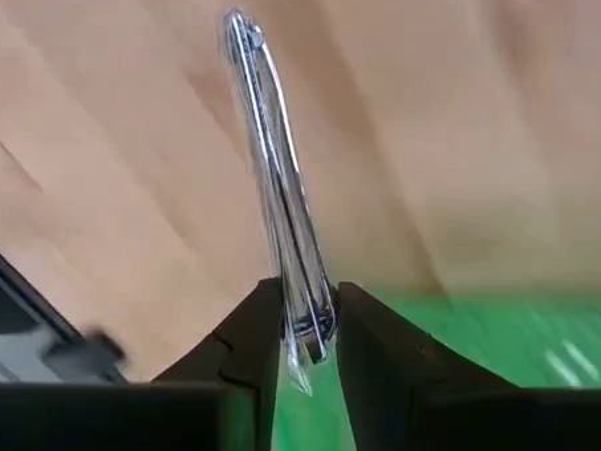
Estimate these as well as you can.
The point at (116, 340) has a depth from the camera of 233 mm.
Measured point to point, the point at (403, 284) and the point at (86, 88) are 143 mm apart.
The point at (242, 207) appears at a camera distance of 170 mm.
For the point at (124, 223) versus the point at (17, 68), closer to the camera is the point at (17, 68).
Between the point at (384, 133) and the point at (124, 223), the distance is 117 mm.
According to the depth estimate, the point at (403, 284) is 176 mm from the camera.
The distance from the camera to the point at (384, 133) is 144 mm.
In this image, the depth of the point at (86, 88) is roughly 153 mm.
